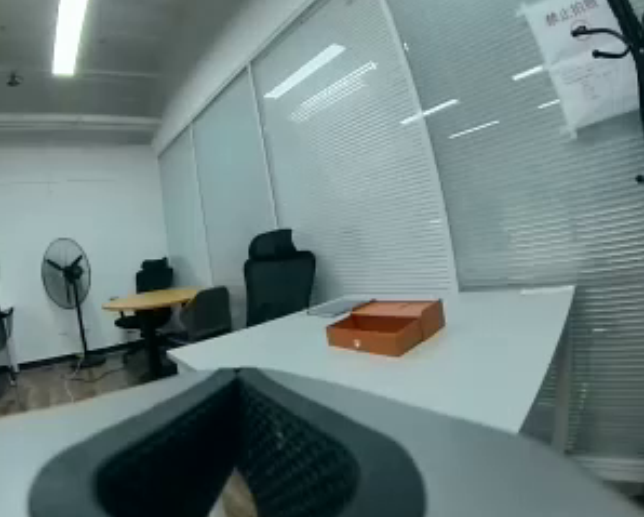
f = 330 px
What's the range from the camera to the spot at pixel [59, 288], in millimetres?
2976 mm
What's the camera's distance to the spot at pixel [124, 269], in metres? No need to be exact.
3.54 m
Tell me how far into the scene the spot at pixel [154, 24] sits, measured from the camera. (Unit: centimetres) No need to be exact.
274 cm
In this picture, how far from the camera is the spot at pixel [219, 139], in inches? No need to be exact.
100 in
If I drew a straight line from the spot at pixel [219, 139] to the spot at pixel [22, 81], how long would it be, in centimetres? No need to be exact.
289 cm
